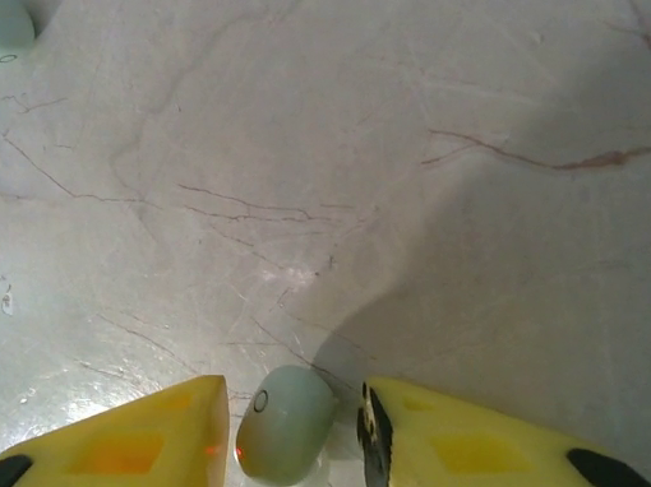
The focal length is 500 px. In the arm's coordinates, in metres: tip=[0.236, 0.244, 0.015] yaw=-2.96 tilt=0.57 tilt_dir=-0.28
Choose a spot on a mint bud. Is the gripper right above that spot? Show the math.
Mint bud: at (285, 428)
Spot straight below the gripper: (296, 402)
Offset right in the picture: about 0.001 m
Offset up in the picture: about -0.001 m
Picture right, in the arm's axes = (cos(yaw), sin(yaw)) = (cos(-2.96), sin(-2.96)) = (-0.984, -0.181)
Picture up, in the arm's axes = (-sin(yaw), cos(yaw)) = (0.181, -0.984)
Move = offset right * picture right + offset up * picture up = 0.001 * (-0.984, -0.181) + (-0.001) * (0.181, -0.984) = (-0.001, 0.001) m
Goal = tip + move = (0.236, 0.244) + (-0.001, 0.001) = (0.235, 0.245) m
Distance to move = sqrt((-0.001)^2 + 0.001^2) = 0.001 m
Lined up (within 0.02 m)? 0.001 < 0.02, so yes
